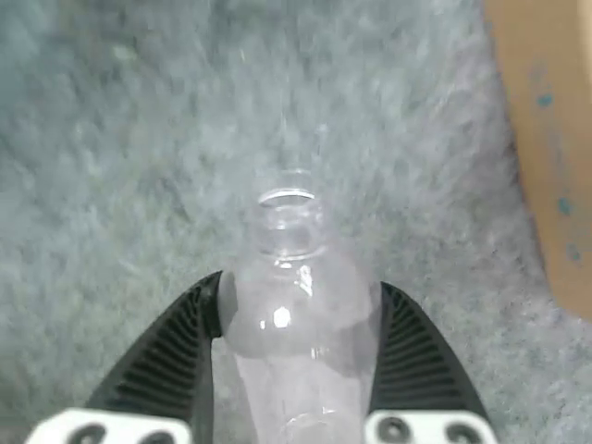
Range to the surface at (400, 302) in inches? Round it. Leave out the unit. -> 5
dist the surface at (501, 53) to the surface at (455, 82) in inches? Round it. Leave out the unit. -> 1
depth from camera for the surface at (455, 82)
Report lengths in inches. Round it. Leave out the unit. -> 8
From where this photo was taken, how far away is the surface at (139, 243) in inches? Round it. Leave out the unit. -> 7
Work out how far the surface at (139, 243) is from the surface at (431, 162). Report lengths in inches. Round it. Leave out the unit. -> 5
